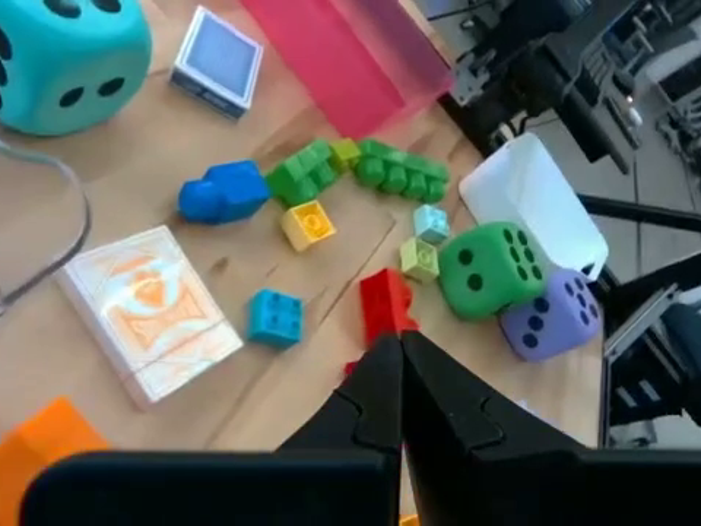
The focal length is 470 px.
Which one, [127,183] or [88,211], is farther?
[127,183]

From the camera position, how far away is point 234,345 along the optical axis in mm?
291

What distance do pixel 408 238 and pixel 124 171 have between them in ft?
0.90

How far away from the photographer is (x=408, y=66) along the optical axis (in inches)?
24.44

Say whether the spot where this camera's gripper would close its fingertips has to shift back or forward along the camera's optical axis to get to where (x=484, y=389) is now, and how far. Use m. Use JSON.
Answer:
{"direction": "back", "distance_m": 0.034}

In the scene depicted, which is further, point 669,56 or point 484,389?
point 669,56

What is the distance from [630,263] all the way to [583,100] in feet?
9.74

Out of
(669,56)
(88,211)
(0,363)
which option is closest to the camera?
(0,363)

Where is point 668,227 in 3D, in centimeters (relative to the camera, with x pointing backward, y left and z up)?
(-66.6, -45.4, 5.1)

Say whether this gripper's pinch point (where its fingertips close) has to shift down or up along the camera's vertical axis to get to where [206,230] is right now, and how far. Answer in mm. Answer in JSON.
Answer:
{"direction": "up", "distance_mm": 44}

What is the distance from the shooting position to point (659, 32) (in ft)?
15.38

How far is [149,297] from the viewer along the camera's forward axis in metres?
0.27

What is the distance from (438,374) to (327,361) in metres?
0.28

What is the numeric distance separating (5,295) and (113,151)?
0.12 meters

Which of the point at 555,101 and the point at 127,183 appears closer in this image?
the point at 127,183

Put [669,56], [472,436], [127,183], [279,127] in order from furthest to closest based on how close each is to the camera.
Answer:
[669,56], [279,127], [127,183], [472,436]

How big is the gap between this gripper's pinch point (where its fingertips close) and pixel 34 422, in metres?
0.15

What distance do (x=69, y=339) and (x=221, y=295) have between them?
0.314 ft

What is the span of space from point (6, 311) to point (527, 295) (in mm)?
404

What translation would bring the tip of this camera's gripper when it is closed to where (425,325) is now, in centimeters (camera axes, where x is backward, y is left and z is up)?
(-33.9, -6.0, -3.9)

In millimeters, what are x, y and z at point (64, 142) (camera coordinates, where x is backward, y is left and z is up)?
(-300, 181, 76)

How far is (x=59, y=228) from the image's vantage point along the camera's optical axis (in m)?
0.27

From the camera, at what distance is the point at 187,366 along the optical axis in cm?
26.7

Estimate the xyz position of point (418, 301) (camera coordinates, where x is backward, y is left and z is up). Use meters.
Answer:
(-0.456, -0.065, -0.037)

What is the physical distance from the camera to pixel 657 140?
507.2 centimetres

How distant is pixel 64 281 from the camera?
0.25 meters

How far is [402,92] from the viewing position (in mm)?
608
